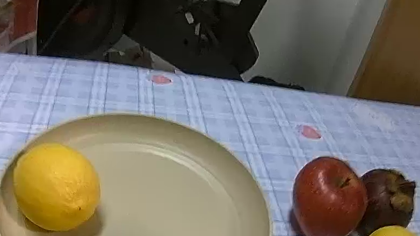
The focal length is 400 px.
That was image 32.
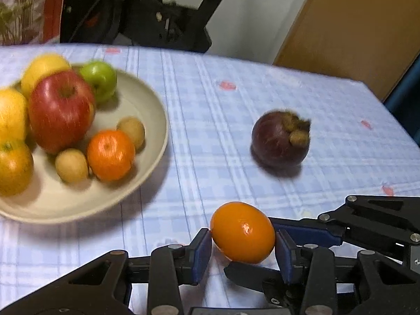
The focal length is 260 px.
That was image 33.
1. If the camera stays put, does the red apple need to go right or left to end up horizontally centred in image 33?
Right
